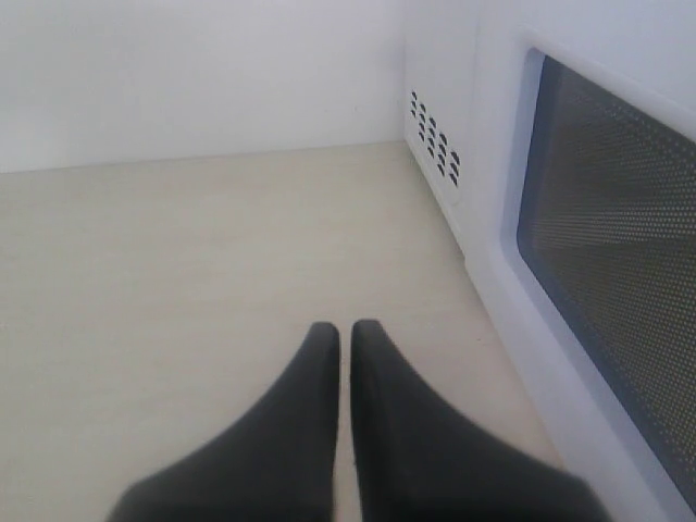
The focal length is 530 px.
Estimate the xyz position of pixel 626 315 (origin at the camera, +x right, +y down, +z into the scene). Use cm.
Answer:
(11.9, 3.3, 22.9)

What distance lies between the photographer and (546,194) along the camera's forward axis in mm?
294

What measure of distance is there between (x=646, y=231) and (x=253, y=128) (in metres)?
0.504

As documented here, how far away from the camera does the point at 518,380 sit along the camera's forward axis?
350mm

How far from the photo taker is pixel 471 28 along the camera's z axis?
1.234ft

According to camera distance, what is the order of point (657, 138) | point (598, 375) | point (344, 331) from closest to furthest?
point (344, 331) → point (657, 138) → point (598, 375)

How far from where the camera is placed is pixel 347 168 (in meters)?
0.631

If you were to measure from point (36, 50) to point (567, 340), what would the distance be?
0.579 m

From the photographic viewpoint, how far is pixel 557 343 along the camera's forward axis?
282 millimetres

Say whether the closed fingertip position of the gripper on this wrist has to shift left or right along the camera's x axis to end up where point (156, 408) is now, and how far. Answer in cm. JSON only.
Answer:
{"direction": "left", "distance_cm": 12.2}

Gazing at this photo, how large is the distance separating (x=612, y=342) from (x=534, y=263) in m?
0.082

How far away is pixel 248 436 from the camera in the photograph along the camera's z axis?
0.070m

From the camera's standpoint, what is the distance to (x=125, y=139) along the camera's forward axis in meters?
0.633

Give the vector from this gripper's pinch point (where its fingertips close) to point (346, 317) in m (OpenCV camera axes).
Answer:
(-0.001, 0.029, 0.289)

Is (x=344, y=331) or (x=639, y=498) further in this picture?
(x=639, y=498)

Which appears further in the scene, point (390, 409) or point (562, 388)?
point (562, 388)

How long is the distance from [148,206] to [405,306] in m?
0.310

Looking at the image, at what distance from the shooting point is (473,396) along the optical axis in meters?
0.340

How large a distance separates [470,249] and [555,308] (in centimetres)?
11.9

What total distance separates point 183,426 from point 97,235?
0.268 meters

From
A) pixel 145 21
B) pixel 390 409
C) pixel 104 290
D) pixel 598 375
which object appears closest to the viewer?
pixel 390 409

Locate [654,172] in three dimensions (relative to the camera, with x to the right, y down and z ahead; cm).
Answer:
(11.6, -2.4, 20.3)

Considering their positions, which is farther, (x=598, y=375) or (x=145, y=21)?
(x=145, y=21)

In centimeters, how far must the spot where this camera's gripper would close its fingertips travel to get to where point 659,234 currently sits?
14.8

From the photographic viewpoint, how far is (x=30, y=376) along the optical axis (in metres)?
0.369

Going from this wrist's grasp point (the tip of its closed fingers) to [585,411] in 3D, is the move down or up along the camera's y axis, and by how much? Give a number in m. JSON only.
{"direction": "down", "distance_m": 0.052}

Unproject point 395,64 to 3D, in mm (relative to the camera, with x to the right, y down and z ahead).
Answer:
(57, -198, 617)
